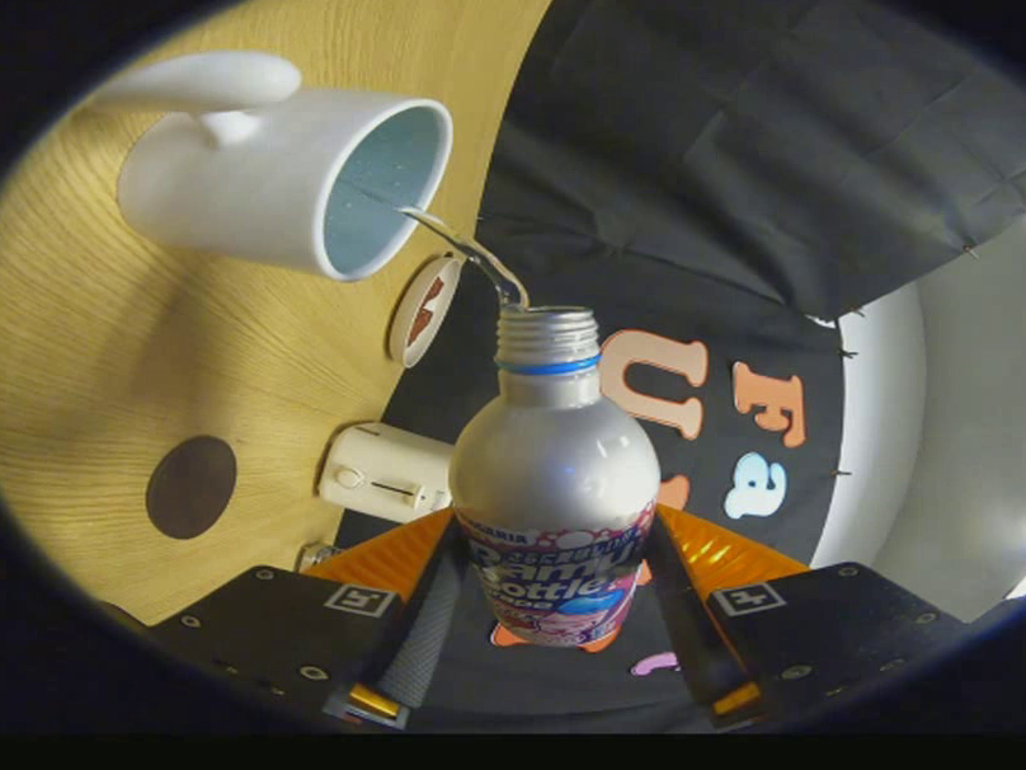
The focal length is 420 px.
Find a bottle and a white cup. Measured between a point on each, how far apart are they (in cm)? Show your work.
Bottle: pixel (554, 461), depth ≈ 10.4 cm
White cup: pixel (249, 169), depth ≈ 6.9 cm
Offset in the image plane ≈ 11.0 cm
Depth offset = 10.4 − 6.9 = 3.5 cm
Straight-line distance = √(offset in the image plane² + depth offset²) = √(11.0² + 3.5²) = 11.5 cm
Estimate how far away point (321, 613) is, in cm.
6.3
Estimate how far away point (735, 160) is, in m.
0.64
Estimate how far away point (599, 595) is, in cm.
11.6
